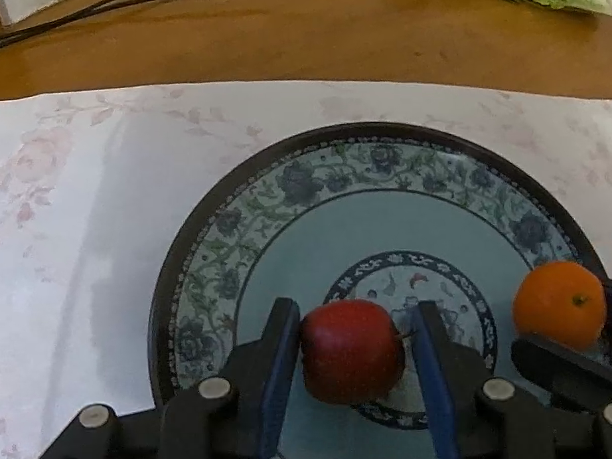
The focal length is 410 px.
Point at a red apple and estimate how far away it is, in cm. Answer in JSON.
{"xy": [350, 351], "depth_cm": 10.4}
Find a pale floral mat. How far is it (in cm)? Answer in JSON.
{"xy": [4, 284], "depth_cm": 12.2}
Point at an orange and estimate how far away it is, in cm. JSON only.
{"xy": [557, 302], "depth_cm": 12.3}
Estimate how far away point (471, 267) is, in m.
0.159
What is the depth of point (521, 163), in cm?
20.7
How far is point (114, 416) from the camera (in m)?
0.066
